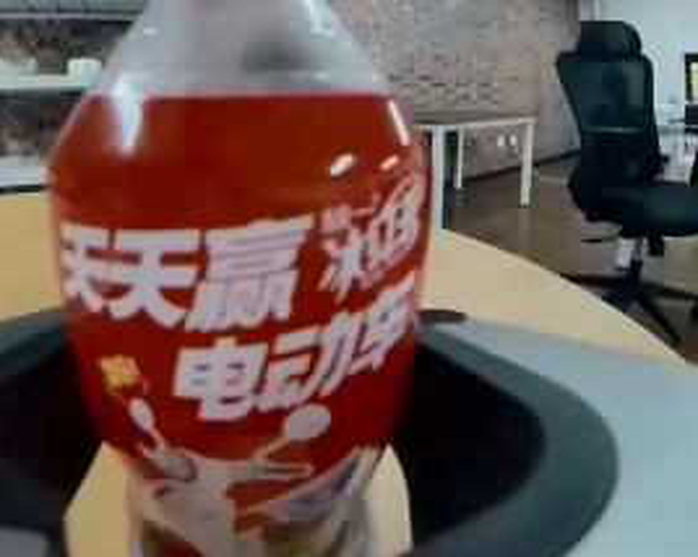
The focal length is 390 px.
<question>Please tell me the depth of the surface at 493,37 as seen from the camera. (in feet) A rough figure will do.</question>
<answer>Roughly 11 feet.</answer>
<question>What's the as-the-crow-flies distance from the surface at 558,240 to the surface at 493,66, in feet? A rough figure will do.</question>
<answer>roughly 7 feet</answer>
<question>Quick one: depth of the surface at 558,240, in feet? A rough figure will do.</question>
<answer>Around 8 feet.</answer>
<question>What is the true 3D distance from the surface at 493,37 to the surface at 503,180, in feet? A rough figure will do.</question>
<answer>Approximately 4 feet.</answer>
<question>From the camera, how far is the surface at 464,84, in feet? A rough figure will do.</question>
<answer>It's 11 feet away.</answer>
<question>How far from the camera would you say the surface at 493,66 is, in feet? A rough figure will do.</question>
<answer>Approximately 11 feet.</answer>
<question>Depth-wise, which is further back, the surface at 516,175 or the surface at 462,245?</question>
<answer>The farther one is the surface at 516,175.</answer>
